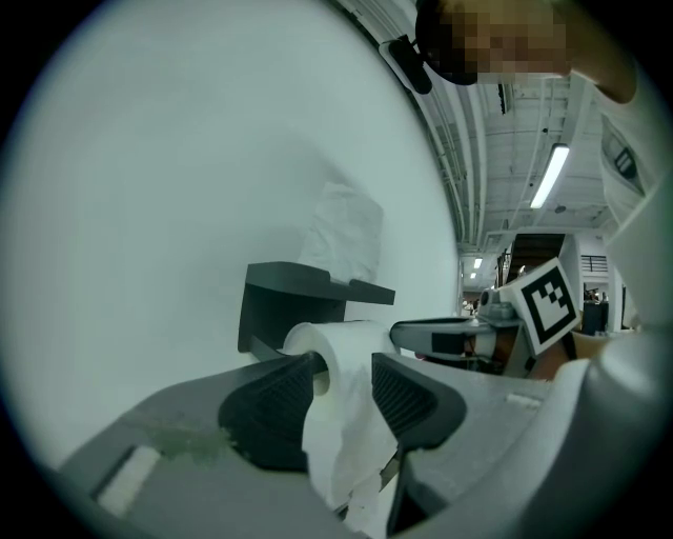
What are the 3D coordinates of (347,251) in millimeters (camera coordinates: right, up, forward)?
(8, 17, 145)

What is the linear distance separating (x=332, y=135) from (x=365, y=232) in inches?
9.59

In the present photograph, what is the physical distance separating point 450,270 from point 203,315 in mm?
2445

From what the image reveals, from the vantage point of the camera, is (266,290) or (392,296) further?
(392,296)

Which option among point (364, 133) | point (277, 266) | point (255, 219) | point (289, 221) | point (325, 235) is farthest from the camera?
point (364, 133)

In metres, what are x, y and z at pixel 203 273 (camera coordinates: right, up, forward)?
(-0.130, -0.004, 0.126)

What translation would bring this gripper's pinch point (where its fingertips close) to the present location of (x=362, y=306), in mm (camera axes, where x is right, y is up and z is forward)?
(40, -24, 208)

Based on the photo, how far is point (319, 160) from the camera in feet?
0.75

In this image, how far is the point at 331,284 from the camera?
12.0cm

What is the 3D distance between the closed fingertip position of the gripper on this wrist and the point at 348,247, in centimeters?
8.2

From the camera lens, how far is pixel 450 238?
193.2 cm

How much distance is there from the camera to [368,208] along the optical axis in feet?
0.54

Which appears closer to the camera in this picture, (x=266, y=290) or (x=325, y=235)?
(x=325, y=235)

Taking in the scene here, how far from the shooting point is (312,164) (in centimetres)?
22.1

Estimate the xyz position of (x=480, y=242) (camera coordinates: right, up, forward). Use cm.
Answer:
(312.2, 59.2, 280.2)

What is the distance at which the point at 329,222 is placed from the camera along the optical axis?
5.66 inches

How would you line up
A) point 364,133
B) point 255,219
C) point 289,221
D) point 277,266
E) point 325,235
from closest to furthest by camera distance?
1. point 277,266
2. point 325,235
3. point 255,219
4. point 289,221
5. point 364,133

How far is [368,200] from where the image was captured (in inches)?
6.57

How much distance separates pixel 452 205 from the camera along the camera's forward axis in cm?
200.6

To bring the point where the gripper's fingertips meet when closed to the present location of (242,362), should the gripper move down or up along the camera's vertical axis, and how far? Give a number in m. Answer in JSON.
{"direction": "down", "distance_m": 0.053}

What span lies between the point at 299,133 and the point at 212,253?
216 mm

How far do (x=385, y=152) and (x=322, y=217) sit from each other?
0.46m

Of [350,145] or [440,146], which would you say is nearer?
[350,145]

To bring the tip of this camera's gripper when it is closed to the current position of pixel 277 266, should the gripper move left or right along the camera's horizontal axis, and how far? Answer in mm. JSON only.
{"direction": "left", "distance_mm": 51}

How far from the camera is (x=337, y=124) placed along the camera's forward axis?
26.1 centimetres

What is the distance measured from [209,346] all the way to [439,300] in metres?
1.40

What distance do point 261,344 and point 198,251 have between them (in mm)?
110
